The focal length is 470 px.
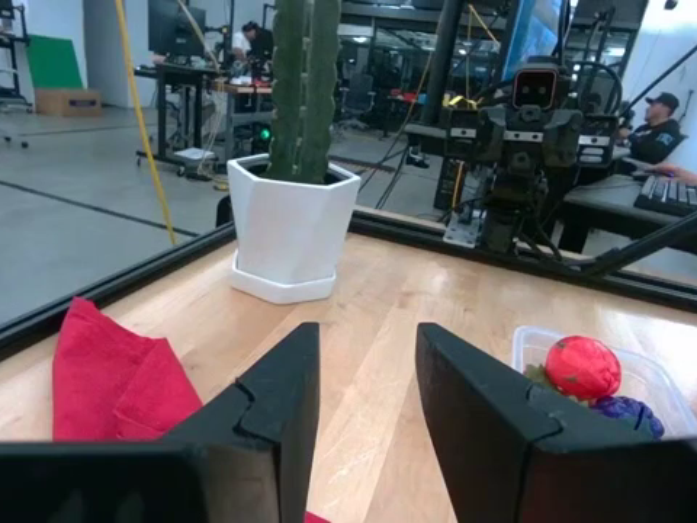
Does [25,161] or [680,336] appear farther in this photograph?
[25,161]

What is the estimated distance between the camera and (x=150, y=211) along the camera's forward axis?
3.368 meters

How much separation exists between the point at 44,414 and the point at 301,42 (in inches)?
15.00

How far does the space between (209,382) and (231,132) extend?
3627 millimetres

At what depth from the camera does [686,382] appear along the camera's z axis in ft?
1.562

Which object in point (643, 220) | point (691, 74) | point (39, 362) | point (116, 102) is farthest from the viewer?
point (116, 102)

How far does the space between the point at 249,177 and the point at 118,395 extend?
0.244 m

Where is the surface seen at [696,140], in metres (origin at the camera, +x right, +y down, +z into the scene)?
(2.475, -0.864, 3.434)

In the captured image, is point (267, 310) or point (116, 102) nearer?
point (267, 310)

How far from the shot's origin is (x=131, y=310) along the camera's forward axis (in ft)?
1.464

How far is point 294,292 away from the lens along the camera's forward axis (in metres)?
0.509

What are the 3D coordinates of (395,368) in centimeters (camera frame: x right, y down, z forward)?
(4.1, 9.5, 42.1)

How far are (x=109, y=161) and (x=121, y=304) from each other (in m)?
4.679

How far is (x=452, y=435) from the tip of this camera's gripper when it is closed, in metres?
0.031

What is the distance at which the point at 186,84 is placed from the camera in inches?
161.46

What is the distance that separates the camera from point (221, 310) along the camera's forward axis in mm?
472

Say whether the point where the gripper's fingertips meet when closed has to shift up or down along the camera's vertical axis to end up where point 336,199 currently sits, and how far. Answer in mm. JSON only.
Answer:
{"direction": "up", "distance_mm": 84}

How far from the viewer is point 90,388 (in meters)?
0.316

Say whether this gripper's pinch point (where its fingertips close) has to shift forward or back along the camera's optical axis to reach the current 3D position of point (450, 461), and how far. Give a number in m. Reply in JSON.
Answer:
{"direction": "back", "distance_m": 0.024}

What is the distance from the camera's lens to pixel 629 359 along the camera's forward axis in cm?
40.8

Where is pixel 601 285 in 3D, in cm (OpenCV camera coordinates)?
(37.6, 3.6, 71.3)

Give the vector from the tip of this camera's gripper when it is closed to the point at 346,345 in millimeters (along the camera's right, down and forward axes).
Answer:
(-8, 59, 336)

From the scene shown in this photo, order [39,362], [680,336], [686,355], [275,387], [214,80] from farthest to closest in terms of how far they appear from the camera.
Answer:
[214,80] → [680,336] → [686,355] → [39,362] → [275,387]

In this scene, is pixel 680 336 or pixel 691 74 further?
pixel 691 74

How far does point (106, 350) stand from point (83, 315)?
0.047m

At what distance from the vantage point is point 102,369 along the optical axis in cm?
34.0

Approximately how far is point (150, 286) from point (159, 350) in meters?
0.145
